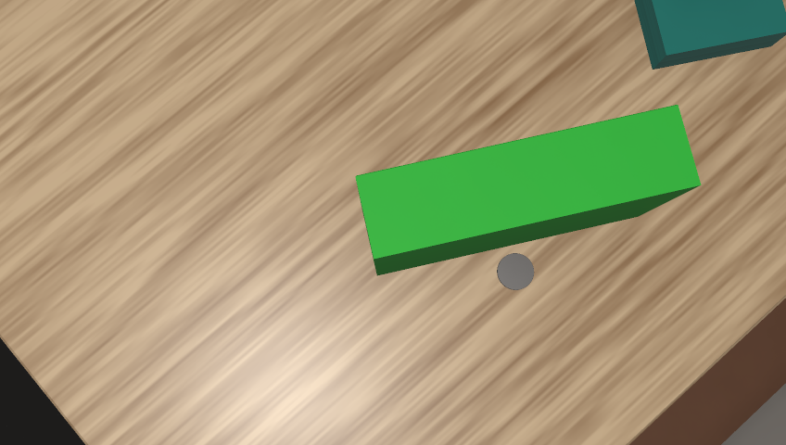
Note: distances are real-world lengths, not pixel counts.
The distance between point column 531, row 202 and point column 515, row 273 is 4.1 in.
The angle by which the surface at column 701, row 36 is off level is 0 degrees.
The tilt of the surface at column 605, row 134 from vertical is 90 degrees.
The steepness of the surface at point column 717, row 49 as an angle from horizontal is 89 degrees.
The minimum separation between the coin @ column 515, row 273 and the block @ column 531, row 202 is 0.2 in.
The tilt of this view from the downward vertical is 8 degrees.
